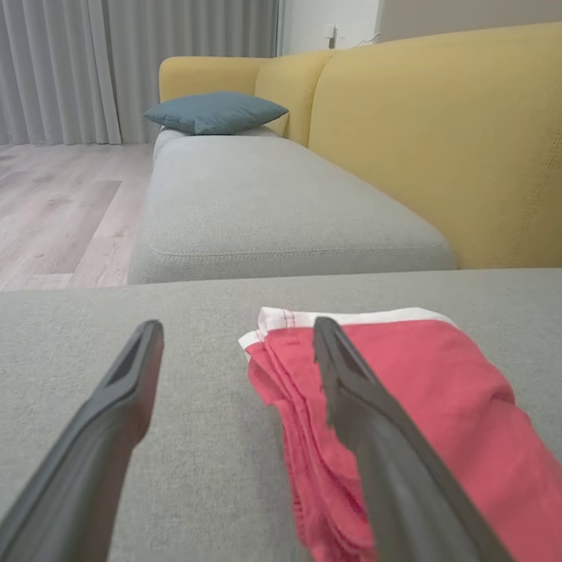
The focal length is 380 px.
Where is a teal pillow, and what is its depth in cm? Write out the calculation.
Location: (223, 112)
Opposite edges: (145, 113), (286, 113)
Span in pixels = 286 - 145 = 141 px
True span ≈ 63.9 cm
Distance = focal length × true span / span in pixels = 380 × 63.9 / 141 = 172.2 cm
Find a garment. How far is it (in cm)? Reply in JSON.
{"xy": [452, 391], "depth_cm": 19.0}
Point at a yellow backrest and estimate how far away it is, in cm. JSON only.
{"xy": [528, 129], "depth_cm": 55.0}
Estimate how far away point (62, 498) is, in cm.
5.8
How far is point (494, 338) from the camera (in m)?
0.319
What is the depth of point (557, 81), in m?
0.514
